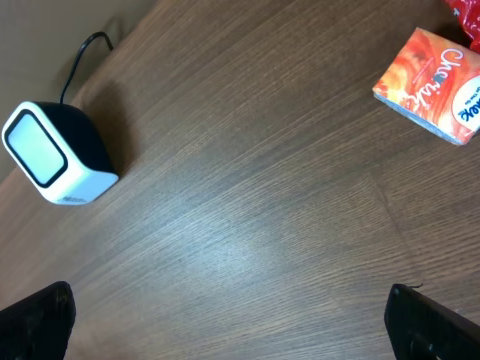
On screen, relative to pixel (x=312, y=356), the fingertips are higher.
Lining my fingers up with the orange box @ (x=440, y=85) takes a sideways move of 14.0 centimetres to the right.
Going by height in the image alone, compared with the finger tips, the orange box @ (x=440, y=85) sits higher.
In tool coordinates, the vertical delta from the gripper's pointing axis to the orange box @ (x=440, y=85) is 3.9 centimetres up.
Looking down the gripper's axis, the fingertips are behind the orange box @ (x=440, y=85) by 15.1 centimetres.
